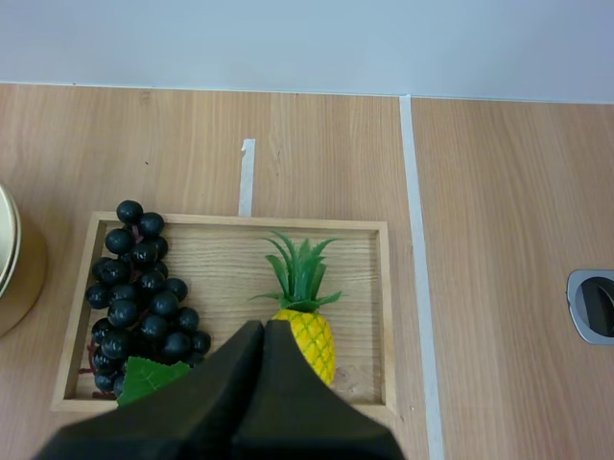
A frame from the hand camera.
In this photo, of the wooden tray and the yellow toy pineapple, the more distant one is the wooden tray.
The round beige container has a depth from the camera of 0.290 m.
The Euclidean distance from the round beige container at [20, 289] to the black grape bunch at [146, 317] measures 0.113 m.
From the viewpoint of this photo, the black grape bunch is 0.269 m away.
